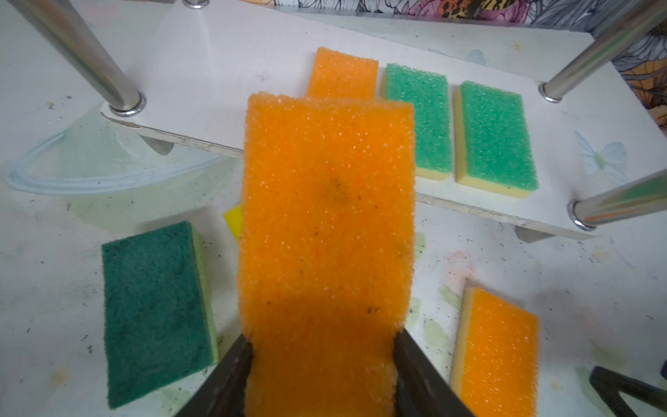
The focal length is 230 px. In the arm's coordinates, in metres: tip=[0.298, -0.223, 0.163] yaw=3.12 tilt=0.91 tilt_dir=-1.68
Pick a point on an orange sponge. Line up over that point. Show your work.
Orange sponge: at (327, 254)
Going straight down, the gripper lands at: (323, 336)
Gap right in the image ~ -0.003 m
Gap up in the image ~ 0.024 m
Image right, in the arm's axes = (cos(yaw), sin(yaw)) = (cos(3.12), sin(3.12)) = (-1.000, 0.022)
Image up, in the arm's axes = (-sin(yaw), cos(yaw)) = (-0.022, -1.000)
Move = gap right * image right + gap up * image up = -0.003 * (-1.000, 0.022) + 0.024 * (-0.022, -1.000) = (0.002, -0.024) m
Target = tip + move = (0.298, -0.223) + (0.002, -0.024) = (0.300, -0.247) m
Distance to move = sqrt(0.002**2 + (-0.024)**2) = 0.024 m
Lined up to begin with (within 0.02 m)? 0.024 >= 0.02, so no
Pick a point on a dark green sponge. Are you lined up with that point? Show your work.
Dark green sponge: at (161, 345)
Going straight down, the gripper lands at: (323, 336)
Gap right in the image ~ -0.110 m
Gap up in the image ~ -0.010 m
Image right, in the arm's axes = (cos(yaw), sin(yaw)) = (cos(3.12), sin(3.12)) = (-1.000, 0.022)
Image up, in the arm's axes = (-sin(yaw), cos(yaw)) = (-0.022, -1.000)
Move = gap right * image right + gap up * image up = -0.110 * (-1.000, 0.022) + (-0.010) * (-0.022, -1.000) = (0.110, 0.008) m
Target = tip + move = (0.298, -0.223) + (0.110, 0.008) = (0.408, -0.215) m
Distance to move = sqrt(0.110**2 + 0.008**2) = 0.110 m
Lined up (within 0.02 m)? 0.110 >= 0.02, so no
